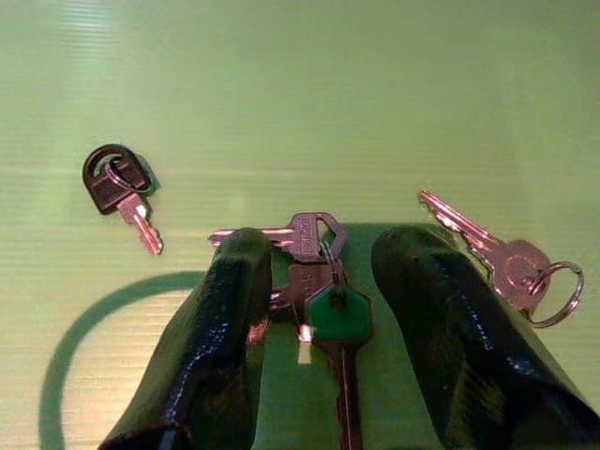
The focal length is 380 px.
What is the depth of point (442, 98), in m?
0.161
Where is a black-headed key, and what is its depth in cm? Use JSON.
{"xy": [115, 178], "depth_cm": 12.7}
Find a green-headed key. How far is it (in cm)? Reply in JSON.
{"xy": [338, 311], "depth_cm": 11.6}
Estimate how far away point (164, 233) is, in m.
0.129
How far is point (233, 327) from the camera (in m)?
0.064
